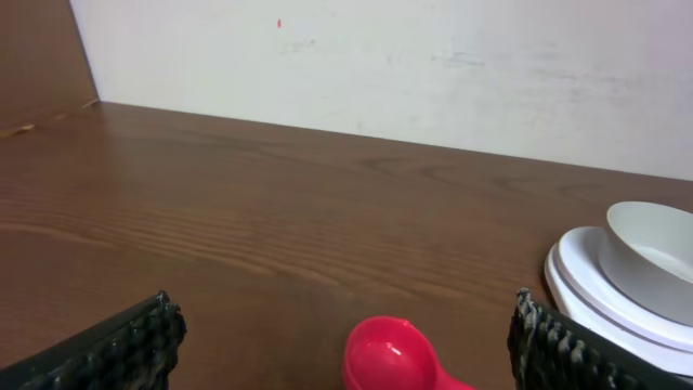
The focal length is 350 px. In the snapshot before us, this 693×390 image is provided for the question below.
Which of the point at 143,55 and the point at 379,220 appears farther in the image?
the point at 143,55

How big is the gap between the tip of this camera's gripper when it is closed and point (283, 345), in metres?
0.20

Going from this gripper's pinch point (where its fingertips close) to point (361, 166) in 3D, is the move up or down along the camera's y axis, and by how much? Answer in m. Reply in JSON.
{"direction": "up", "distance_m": 0.076}

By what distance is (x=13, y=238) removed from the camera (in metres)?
0.34

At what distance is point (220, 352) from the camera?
260 mm

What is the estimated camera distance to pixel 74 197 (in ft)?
1.32

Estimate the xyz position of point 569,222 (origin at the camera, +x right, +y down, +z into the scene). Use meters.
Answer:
(0.279, 0.035, 0.445)

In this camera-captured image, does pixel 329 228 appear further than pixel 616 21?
No

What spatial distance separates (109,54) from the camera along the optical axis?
60.7 centimetres

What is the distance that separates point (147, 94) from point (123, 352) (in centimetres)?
67.9

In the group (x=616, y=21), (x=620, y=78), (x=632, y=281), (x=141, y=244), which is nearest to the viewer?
(x=632, y=281)

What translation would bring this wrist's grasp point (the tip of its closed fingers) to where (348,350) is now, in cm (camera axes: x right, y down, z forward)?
(0.0, 6.9, 13.6)

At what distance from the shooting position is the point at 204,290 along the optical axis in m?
0.31

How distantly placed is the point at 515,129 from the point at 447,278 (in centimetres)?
35.9

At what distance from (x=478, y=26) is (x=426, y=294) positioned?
1.339ft

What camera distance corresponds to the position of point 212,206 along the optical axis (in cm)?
41.0

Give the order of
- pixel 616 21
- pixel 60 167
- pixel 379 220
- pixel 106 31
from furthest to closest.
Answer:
pixel 106 31, pixel 616 21, pixel 60 167, pixel 379 220

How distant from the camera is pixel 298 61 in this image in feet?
1.88

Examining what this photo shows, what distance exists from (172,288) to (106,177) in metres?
0.23

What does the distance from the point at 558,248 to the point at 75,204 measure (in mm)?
516

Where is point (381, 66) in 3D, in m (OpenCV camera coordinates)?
(0.051, -0.204, 0.560)

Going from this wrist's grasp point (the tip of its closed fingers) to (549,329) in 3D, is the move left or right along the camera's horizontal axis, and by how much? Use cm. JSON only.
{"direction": "right", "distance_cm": 4.8}

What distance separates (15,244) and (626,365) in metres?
0.46

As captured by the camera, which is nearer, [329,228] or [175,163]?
[329,228]

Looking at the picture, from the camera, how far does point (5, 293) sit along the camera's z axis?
28.7 centimetres

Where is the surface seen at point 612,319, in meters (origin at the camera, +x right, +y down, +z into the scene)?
(0.213, 0.101, 0.282)

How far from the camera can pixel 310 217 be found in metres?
0.41
